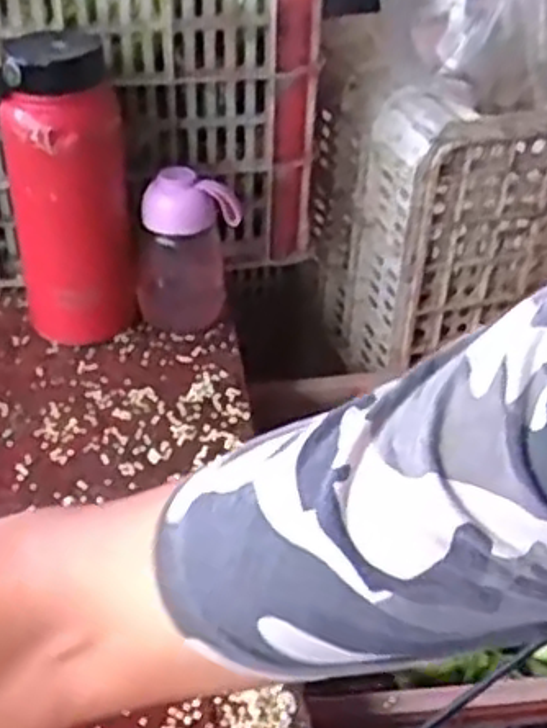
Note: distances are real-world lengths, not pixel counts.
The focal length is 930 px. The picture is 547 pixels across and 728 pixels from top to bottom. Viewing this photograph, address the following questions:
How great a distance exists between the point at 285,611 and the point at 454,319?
652 mm

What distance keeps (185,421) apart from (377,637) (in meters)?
0.446

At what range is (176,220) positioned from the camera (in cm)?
73.0

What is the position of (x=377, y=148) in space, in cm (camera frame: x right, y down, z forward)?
(9.1, -18.8, 85.4)

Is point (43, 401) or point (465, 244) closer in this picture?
point (43, 401)

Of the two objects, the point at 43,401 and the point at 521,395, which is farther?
the point at 43,401

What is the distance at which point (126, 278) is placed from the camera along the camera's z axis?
0.752 metres

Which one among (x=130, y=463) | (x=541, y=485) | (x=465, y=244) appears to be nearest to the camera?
(x=541, y=485)

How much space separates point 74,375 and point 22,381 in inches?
1.61

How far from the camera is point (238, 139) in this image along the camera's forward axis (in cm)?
80.5

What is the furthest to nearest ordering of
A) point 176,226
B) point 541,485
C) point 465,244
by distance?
point 465,244, point 176,226, point 541,485

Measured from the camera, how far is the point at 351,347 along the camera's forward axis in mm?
988

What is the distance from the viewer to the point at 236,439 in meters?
0.686

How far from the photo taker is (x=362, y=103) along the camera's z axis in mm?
912

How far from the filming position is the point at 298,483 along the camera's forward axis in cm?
27.7

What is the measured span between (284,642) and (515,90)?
61.4 centimetres

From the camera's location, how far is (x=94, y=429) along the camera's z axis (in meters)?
0.683

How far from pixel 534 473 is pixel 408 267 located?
62.6 centimetres

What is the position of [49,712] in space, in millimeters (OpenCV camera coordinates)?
(-79, 124, 318)

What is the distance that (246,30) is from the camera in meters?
0.759

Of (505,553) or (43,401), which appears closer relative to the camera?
(505,553)

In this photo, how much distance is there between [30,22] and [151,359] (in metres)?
0.267

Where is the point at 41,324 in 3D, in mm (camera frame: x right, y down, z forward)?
(-191, -32, 771)
